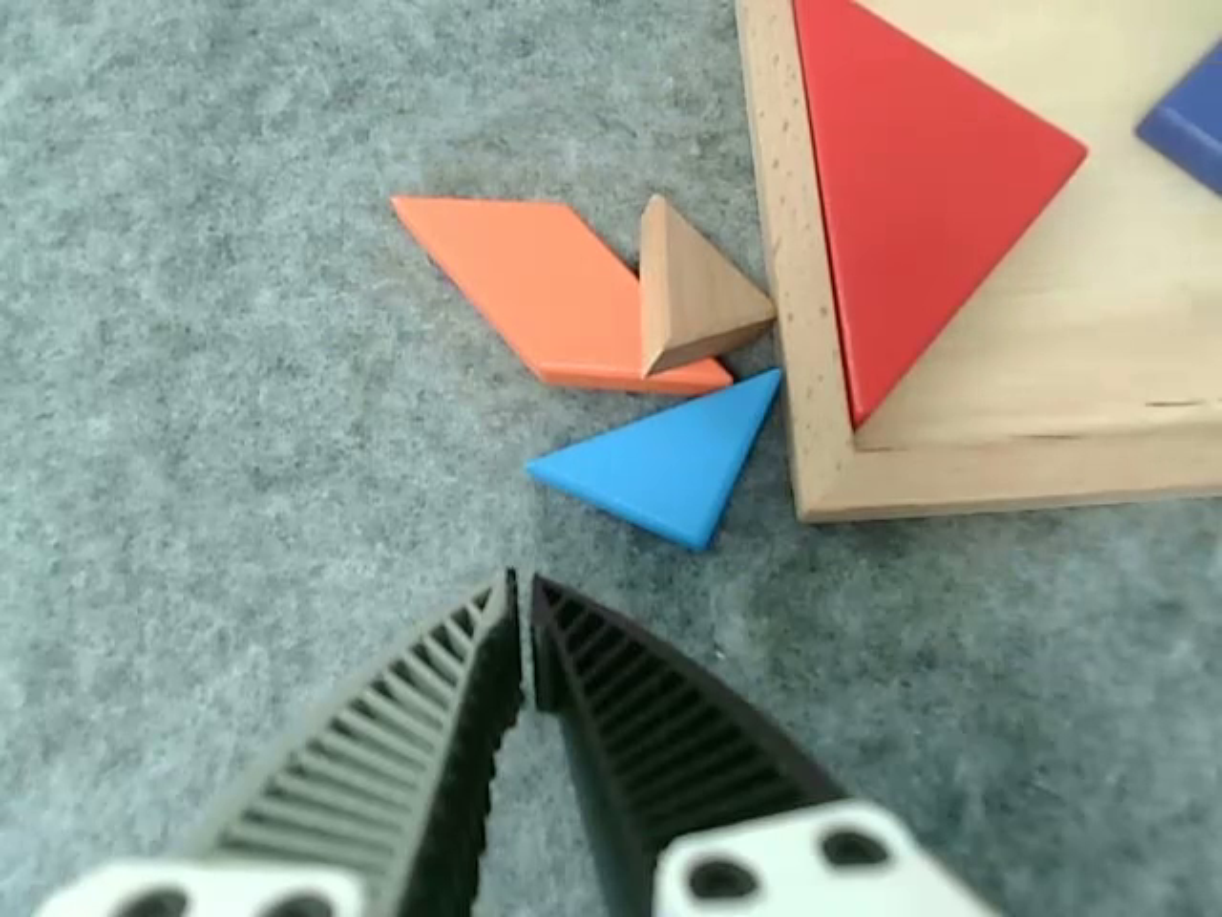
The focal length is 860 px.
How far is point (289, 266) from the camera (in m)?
0.175
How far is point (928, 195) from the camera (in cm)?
15.2
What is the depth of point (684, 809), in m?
0.083
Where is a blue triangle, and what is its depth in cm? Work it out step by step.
Position in the image: (671, 459)
Endpoints: (651, 415), (702, 549)
Apparent span = √((702 − 651)² + (549 − 415)²) = 143 px
Real span ≈ 2.5 cm
Distance from the camera = focal length × real span ÷ apparent span = 860 × 2.5 ÷ 143 = 15.0 cm
